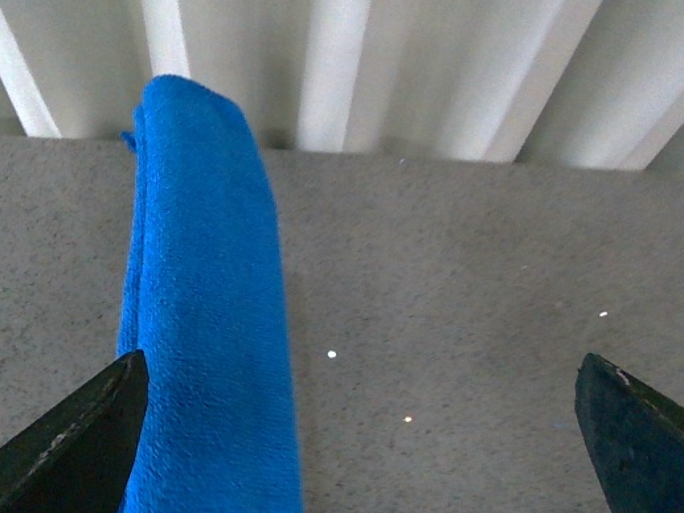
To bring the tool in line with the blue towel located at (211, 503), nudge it left.
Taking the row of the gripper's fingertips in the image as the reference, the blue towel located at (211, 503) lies below it.
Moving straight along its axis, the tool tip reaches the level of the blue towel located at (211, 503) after 5.3 centimeters.
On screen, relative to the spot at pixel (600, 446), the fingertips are higher.
